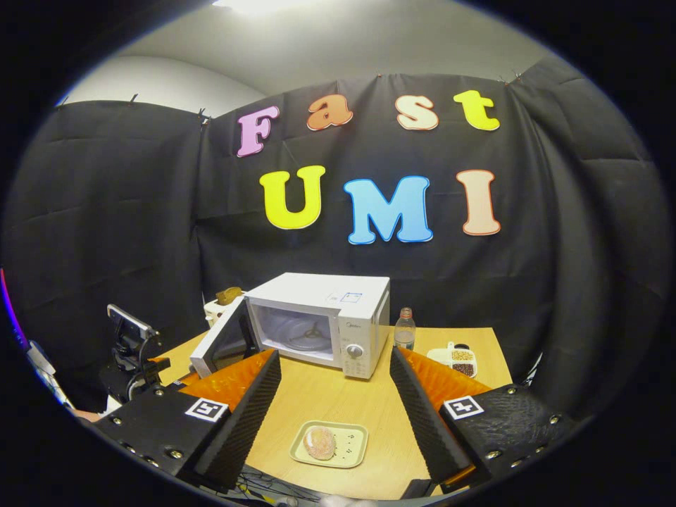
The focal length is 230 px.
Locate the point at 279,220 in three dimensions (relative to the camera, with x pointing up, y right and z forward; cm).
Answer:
(17.3, -27.2, 101.1)

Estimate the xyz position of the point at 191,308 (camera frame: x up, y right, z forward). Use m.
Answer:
(-0.340, -0.801, 1.015)

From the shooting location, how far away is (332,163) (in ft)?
2.970

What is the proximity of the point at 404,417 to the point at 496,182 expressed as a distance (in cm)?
95.2

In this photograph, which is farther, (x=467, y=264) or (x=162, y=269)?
(x=162, y=269)

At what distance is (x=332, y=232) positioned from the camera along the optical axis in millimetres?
958

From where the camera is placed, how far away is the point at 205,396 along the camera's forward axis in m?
0.073

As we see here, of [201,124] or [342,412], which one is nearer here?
[342,412]

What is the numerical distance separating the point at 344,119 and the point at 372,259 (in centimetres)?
72.4

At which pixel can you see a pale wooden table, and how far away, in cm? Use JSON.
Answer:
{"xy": [333, 401], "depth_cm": 45.3}

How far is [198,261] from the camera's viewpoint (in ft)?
3.434

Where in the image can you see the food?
(320,442)

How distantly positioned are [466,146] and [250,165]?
3.330 ft

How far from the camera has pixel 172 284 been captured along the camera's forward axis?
98.4cm

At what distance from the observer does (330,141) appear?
2.917 ft

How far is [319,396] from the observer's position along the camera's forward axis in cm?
47.4

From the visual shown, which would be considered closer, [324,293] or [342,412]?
[342,412]

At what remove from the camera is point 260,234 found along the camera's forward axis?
1044mm

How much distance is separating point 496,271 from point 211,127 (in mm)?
1686
